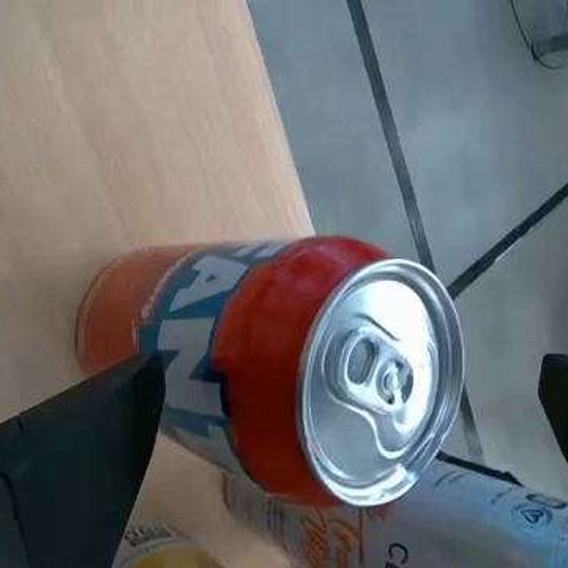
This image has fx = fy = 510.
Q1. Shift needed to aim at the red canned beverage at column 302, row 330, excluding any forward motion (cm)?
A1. 1.3 cm to the left; 1.3 cm up

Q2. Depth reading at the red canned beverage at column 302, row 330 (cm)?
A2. 9.7 cm

